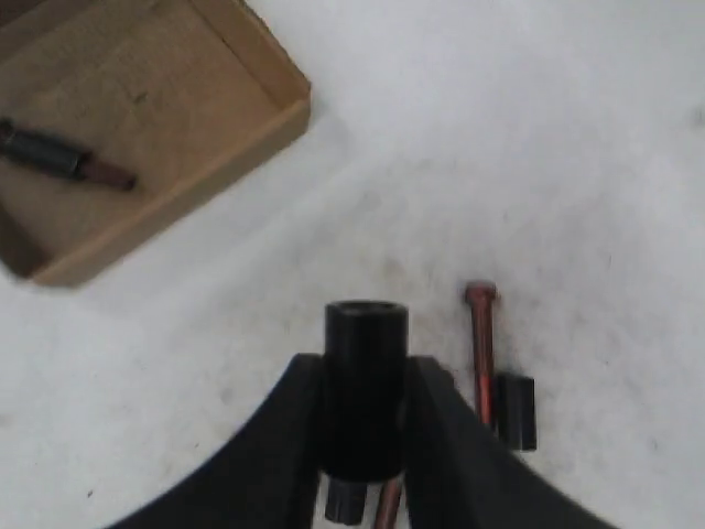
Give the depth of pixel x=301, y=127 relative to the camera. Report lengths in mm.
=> 283
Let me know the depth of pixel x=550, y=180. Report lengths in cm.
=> 30.5
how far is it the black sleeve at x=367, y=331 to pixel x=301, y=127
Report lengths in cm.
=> 19.4
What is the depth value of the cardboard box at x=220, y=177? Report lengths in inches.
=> 10.5
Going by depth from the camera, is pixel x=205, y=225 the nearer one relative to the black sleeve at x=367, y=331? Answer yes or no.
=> No
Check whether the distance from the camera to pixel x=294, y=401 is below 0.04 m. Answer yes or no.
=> No
